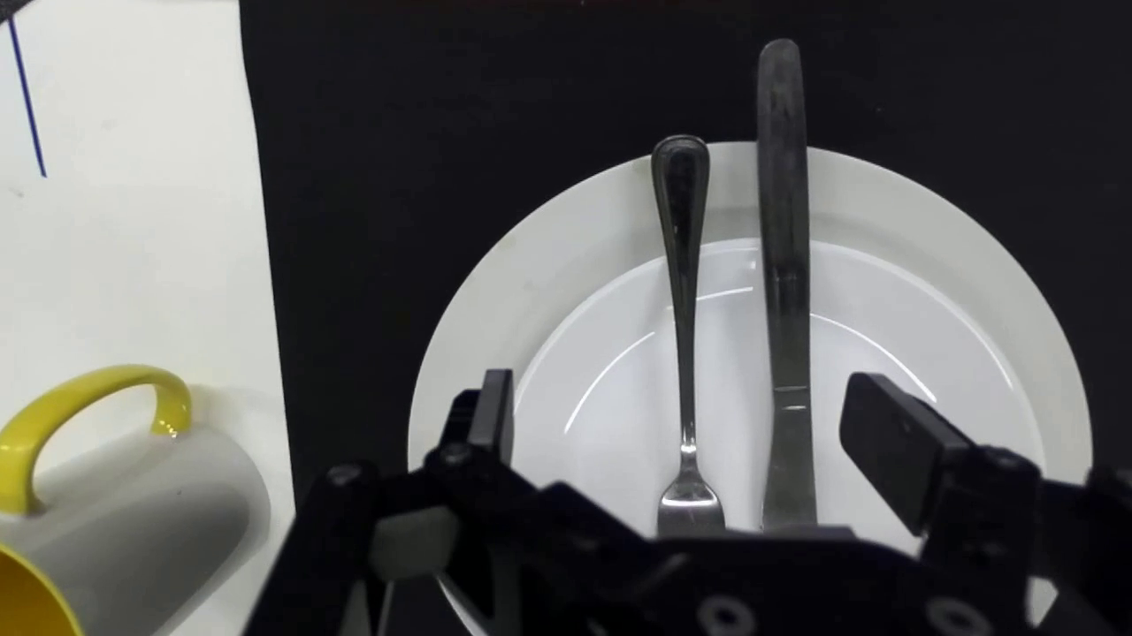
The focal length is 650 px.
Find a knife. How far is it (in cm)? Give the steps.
Position in the image: (785, 292)
Edges: (764, 285), (809, 285)
Apparent size = 809 - 764 = 45 px
Physical size ≈ 1.5 cm
Depth = focal length · physical size / apparent size = 650 · 1.5 / 45 = 21.7 cm
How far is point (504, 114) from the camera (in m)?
0.250
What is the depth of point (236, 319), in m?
0.287
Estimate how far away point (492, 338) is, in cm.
24.7
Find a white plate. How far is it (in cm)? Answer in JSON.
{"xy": [548, 256], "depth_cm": 23.8}
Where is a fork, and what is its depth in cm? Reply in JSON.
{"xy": [686, 353], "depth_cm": 23.8}
